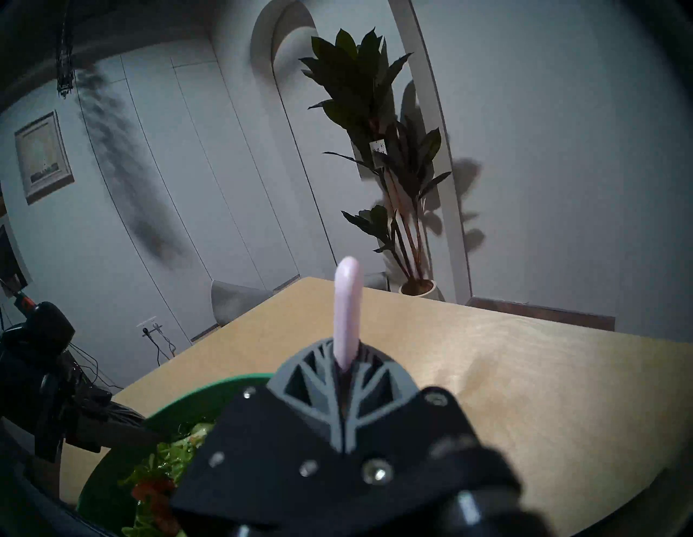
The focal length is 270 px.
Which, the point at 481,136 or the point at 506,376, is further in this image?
the point at 481,136

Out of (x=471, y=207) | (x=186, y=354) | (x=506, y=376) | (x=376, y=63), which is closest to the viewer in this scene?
(x=506, y=376)

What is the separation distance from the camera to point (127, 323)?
5.889ft

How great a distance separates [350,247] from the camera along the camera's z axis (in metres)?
2.293

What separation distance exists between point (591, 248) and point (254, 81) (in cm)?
240.4

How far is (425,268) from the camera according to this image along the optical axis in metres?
1.555

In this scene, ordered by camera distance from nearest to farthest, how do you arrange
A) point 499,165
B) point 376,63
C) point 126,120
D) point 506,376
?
1. point 506,376
2. point 376,63
3. point 499,165
4. point 126,120

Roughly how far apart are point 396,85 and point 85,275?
2330 millimetres

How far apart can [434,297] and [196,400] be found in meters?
1.406

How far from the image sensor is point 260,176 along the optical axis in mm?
2377

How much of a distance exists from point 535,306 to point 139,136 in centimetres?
289.5

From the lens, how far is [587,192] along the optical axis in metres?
0.950

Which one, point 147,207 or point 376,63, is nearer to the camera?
point 376,63

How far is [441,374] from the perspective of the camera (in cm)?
26.2

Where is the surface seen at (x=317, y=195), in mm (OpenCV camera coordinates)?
(-219, -636, 2266)

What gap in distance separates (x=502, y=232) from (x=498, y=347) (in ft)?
4.237

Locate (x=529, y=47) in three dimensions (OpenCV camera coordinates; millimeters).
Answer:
(766, -913, 837)

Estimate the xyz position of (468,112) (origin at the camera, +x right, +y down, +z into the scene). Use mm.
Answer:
(609, -757, 1175)

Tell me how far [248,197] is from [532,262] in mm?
2199

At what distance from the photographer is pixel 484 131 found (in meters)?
1.163

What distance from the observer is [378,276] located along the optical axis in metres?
1.864

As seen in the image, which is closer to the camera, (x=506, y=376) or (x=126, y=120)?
(x=506, y=376)

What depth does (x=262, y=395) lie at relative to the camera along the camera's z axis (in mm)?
79
